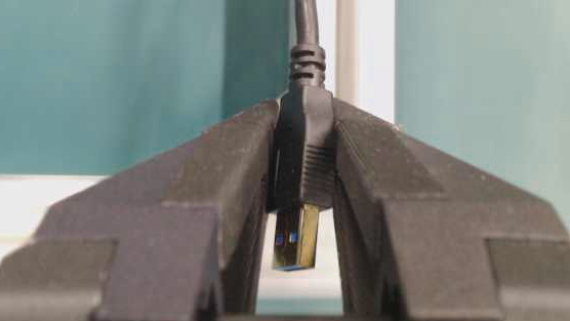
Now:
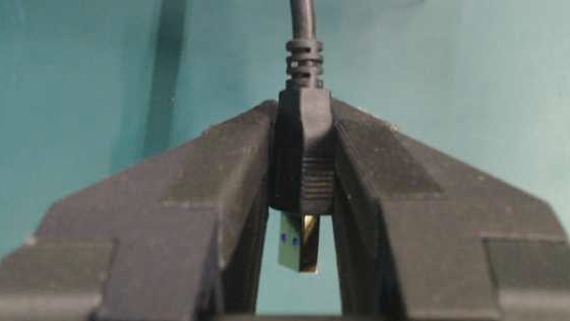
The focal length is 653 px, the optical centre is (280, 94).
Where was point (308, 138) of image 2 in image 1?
moved
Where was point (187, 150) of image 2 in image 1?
on the gripper
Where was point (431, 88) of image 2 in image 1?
out of view
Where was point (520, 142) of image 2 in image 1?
out of view
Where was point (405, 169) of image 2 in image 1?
on the gripper
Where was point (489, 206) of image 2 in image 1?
on the gripper
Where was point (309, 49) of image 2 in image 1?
moved
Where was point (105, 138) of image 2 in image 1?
out of view
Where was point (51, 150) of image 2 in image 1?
out of view
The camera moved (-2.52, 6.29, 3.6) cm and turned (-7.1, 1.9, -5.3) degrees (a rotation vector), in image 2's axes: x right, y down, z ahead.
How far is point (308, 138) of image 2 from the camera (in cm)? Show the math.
Same point in image 1: it moved, so can't triangulate
Depth ≈ 13.7 cm
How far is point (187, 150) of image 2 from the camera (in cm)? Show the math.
Same point in image 1: it moves with the camera, so can't triangulate
Depth ≈ 10.7 cm
